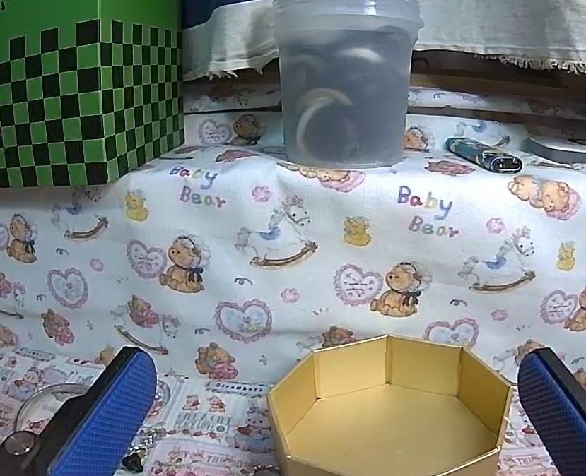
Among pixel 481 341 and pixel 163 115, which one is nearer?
pixel 481 341

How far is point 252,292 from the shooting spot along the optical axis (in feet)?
0.860

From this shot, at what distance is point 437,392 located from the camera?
0.831 feet

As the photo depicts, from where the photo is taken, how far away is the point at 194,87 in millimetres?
338

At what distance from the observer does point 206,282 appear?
26.3cm

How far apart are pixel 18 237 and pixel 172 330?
13.5 centimetres

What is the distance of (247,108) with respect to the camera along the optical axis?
0.338 m

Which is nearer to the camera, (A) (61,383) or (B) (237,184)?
(B) (237,184)

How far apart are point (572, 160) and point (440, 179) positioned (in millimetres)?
112

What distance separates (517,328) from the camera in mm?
249

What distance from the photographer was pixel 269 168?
24.2 cm

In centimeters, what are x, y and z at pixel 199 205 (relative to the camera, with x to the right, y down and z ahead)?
(-5.4, -1.8, 24.8)

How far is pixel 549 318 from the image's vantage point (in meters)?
0.240

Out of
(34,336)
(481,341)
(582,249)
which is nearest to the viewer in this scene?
(582,249)

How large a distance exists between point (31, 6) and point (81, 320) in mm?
214

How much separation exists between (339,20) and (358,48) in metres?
0.019

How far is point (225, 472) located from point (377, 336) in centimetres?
12.4

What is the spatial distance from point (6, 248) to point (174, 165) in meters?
0.155

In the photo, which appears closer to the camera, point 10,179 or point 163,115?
point 10,179

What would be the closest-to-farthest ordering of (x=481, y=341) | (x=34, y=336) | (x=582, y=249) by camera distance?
(x=582, y=249) < (x=481, y=341) < (x=34, y=336)

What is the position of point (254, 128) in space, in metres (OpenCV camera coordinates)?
(-0.032, -0.087, 0.338)

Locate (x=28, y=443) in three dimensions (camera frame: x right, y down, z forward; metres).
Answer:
(-0.053, 0.040, 0.066)

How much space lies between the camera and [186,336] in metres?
0.279
